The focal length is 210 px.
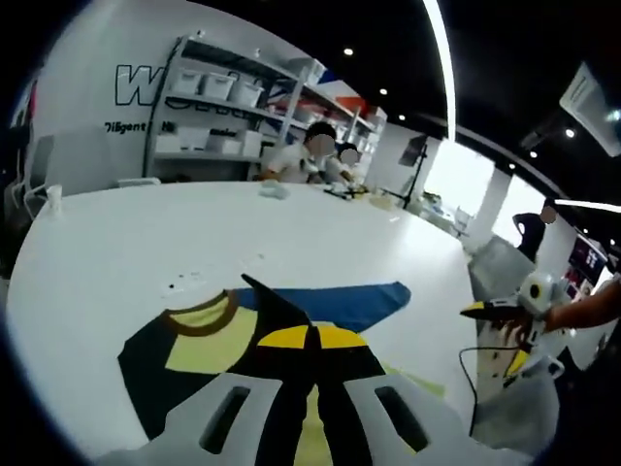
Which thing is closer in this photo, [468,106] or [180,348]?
[180,348]

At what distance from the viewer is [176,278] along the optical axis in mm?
315

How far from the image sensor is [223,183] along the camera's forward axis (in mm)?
878

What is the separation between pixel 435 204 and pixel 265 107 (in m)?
3.303

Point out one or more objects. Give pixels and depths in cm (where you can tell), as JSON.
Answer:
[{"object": "dark sleeve", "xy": [144, 379]}, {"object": "small cup", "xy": [52, 199]}, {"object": "white table", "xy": [145, 233], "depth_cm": 38.0}]

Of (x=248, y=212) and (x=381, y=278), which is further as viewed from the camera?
(x=248, y=212)

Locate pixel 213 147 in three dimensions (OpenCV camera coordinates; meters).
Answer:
(-1.123, -0.959, 1.972)

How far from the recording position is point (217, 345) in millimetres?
234

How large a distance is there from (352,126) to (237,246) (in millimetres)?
3476

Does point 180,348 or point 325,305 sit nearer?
point 180,348

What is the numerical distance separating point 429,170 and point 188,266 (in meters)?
6.084

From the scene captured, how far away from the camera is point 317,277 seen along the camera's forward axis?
0.475 metres

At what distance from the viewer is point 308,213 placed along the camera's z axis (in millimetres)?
861

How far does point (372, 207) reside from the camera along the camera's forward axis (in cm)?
142.7

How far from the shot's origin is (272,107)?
214.2 centimetres

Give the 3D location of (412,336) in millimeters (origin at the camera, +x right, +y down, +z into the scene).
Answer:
(212, 223, 366)

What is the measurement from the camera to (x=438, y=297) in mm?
543

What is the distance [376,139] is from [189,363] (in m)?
5.255
